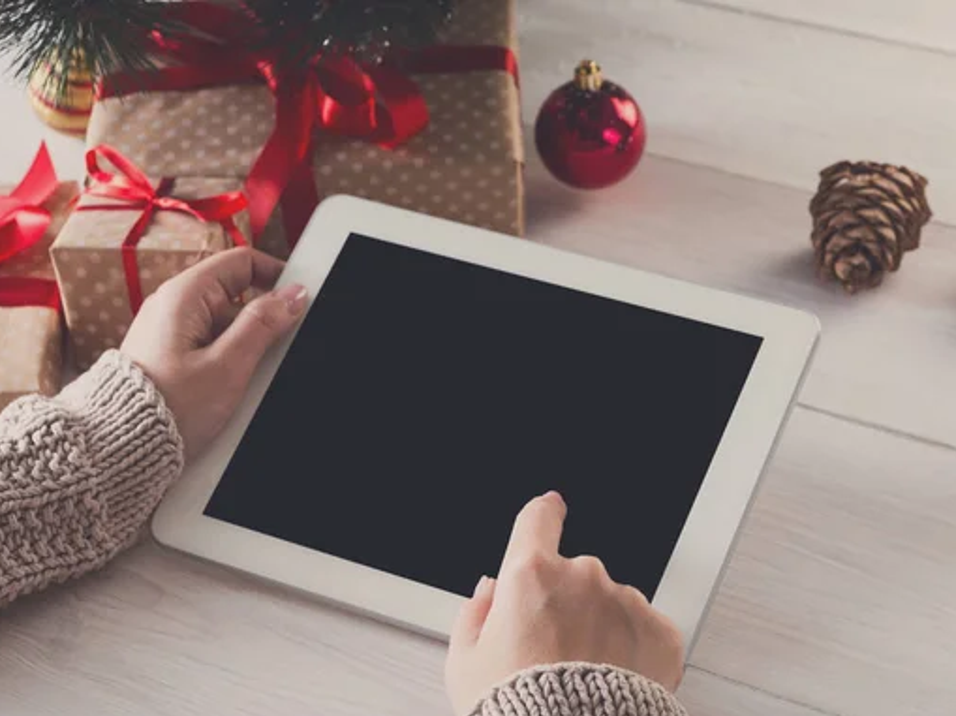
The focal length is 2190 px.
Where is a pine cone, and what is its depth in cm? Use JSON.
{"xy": [866, 220], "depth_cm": 109.8}
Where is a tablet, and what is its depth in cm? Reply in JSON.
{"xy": [487, 418], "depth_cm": 100.9}
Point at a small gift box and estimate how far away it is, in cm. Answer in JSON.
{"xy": [136, 245], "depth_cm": 107.3}
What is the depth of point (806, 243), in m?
1.145
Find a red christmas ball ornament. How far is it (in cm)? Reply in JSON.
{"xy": [590, 130], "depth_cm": 113.9}
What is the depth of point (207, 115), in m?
1.127
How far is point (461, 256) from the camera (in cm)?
105.4
